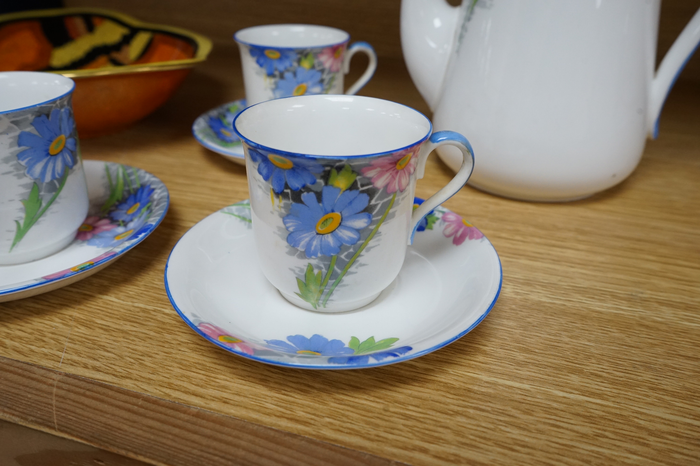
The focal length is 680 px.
[request] Does the camera see the point at <158, 349> from a shorter distance than the point at <204, 197>? Return a boolean.
[reply] true
[request] the depth at the point at <291, 126>?
[reply] ~25.6 centimetres
[request] The saucer with blue rim located at <346, 338> from the floral coffee cup located at <338, 192>, distance?
[reply] ~5.0 centimetres
[request] what is distance of the floral coffee cup located at <338, 192> to the camera
[reply] ~21.3 centimetres
[request] Could you estimate how far the saucer with blue rim located at <346, 338> is from the camera?
[reply] ~22.7 centimetres
[request] How far does the camera sit from the point at <41, 128>?
[reply] ~24.9 centimetres
